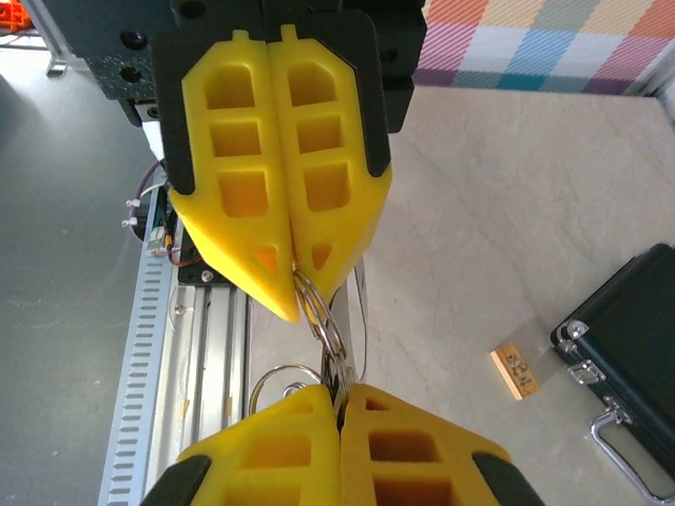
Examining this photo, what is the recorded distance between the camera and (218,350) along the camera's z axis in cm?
46.7

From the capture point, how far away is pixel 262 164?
0.296 feet

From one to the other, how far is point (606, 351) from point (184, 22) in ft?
1.67

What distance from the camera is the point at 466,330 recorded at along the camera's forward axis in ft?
1.67

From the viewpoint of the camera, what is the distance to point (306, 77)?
0.10 metres

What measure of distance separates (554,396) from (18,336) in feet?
2.00

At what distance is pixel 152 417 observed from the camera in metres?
0.43

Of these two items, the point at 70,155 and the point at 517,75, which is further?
the point at 517,75

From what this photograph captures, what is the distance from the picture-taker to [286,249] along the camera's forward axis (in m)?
0.09

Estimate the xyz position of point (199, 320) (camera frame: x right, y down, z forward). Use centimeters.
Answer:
(-15.3, 7.7, 47.8)

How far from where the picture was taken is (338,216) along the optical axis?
0.09 meters

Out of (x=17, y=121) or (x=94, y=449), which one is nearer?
(x=94, y=449)

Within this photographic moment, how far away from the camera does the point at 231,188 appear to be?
92mm

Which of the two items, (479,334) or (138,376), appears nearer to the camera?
(138,376)

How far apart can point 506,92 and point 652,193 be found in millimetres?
280

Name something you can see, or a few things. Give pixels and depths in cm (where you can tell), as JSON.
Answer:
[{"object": "small tan wooden block", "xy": [515, 371], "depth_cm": 47.8}, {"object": "black case", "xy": [633, 337], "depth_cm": 45.6}, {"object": "slim silver strip", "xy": [342, 314]}]

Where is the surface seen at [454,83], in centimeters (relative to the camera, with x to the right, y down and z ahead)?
(22.6, -31.8, 76.7)

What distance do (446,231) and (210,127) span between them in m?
0.51
